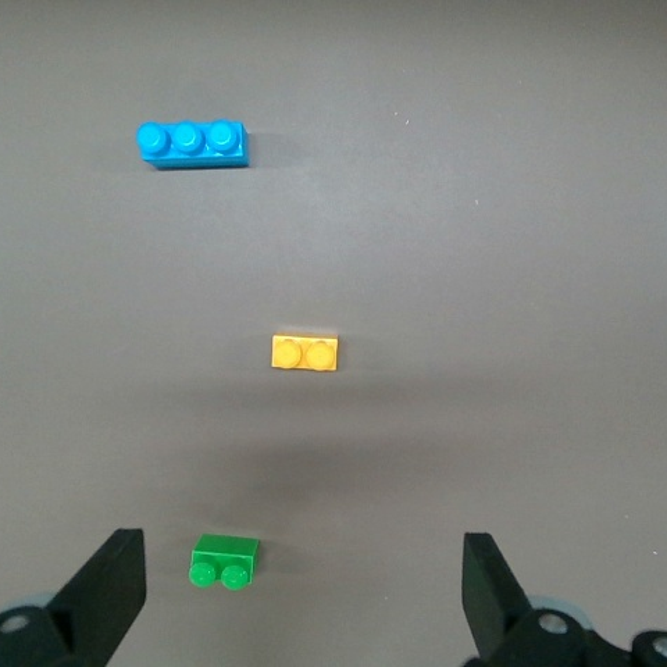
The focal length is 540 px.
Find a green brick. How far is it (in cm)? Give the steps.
Location: (225, 562)
Endpoints: (190, 559), (256, 565)
Apparent size = √((256 − 190)² + (565 − 559)²) = 66 px
Real size ≈ 6.8 cm
Depth = focal length × real size ÷ apparent size = 540 × 6.8 ÷ 66 = 55.6 cm
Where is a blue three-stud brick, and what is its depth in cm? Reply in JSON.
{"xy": [192, 142], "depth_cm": 48.6}
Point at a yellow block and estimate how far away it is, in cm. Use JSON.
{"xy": [306, 350], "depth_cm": 52.2}
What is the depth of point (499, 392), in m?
0.567
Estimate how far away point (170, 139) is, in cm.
49.0
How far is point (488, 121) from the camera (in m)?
0.532
